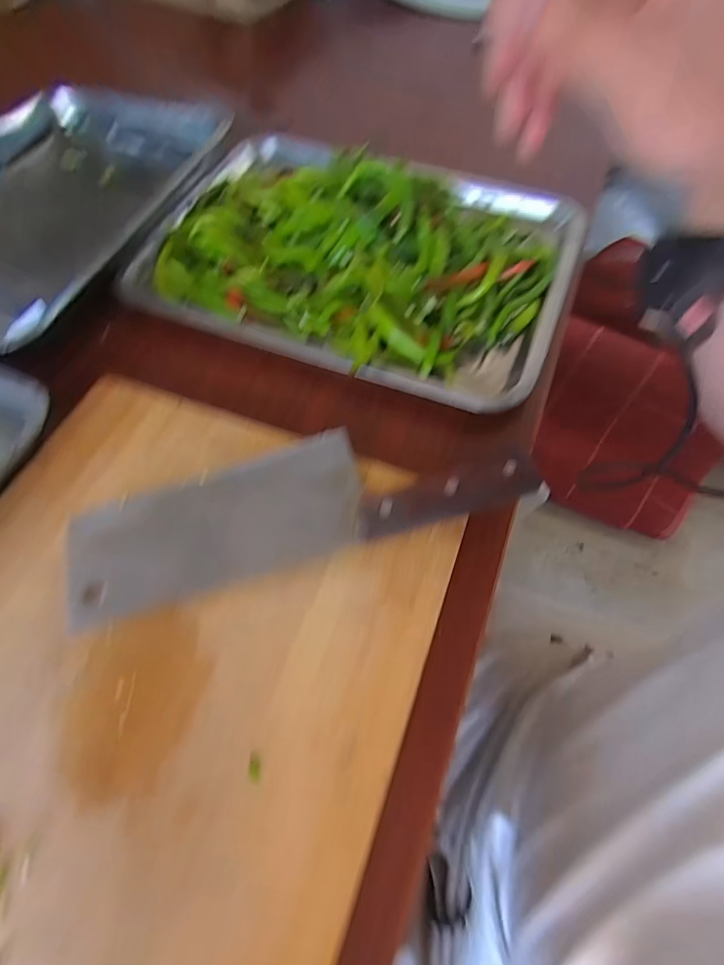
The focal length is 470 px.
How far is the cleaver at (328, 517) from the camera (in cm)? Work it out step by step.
Edge pixels: (65, 593), (526, 455)
Actual size ~ 30.7 cm
Apparent size = sqrt((526 - 65)**2 + (593 - 455)**2) = 481 px
Depth = focal length * actual size / apparent size = 470 * 30.7 / 481 = 30.0 cm
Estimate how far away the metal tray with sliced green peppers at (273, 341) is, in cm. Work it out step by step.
Edge pixels: (160, 223), (553, 338)
Actual size ~ 37.7 cm
Apparent size = sqrt((553 - 160)**2 + (338 - 223)**2) = 409 px
Depth = focal length * actual size / apparent size = 470 * 37.7 / 409 = 43.3 cm
